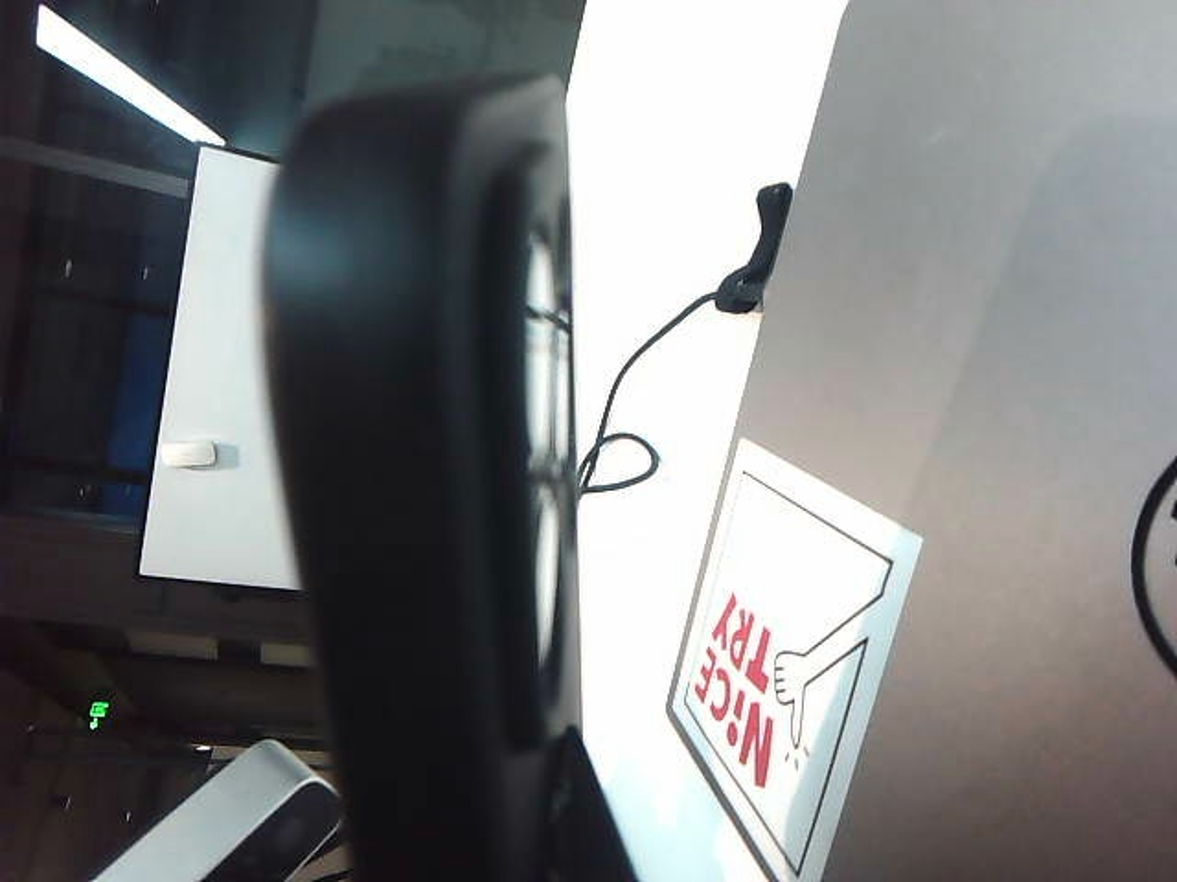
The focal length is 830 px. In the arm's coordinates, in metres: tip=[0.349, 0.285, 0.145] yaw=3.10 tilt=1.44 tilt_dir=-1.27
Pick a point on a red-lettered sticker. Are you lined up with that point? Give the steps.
Red-lettered sticker: pixel (793, 660)
Where the gripper would land, going straight down: (1110, 844)
Offset right in the image ~ -0.072 m
Offset up in the image ~ 0.056 m
Image right, in the arm's axes = (cos(yaw), sin(yaw)) = (cos(3.10), sin(3.10)) = (-0.999, 0.042)
Image up, in the arm's axes = (-sin(yaw), cos(yaw)) = (-0.042, -0.999)
Move = offset right * image right + offset up * image up = -0.072 * (-0.999, 0.042) + 0.056 * (-0.042, -0.999) = (0.070, -0.059) m
Goal = tip + move = (0.349, 0.285) + (0.070, -0.059) = (0.419, 0.226) m
Distance to move = sqrt(0.070**2 + (-0.059)**2) = 0.092 m
Lined up (within 0.02 m)? 0.092 >= 0.02, so no
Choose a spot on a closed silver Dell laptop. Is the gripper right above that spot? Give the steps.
Closed silver Dell laptop: pixel (1012, 274)
Where the gripper would land, going straight down: (1110, 844)
Offset right in the image ~ 0.023 m, ignoring height (the point only appears left of the landing spot because of the viewpoint)
Offset up in the image ~ 0.096 m
Image right, in the arm's axes = (cos(yaw), sin(yaw)) = (cos(3.10), sin(3.10)) = (-0.999, 0.042)
Image up, in the arm's axes = (-sin(yaw), cos(yaw)) = (-0.042, -0.999)
Move = offset right * image right + offset up * image up = 0.023 * (-0.999, 0.042) + 0.096 * (-0.042, -0.999) = (-0.027, -0.095) m
Goal = tip + move = (0.349, 0.285) + (-0.027, -0.095) = (0.322, 0.190) m
Distance to move = sqrt((-0.027)**2 + (-0.095)**2) = 0.099 m
Lined up (within 0.02 m)? 0.099 >= 0.02, so no
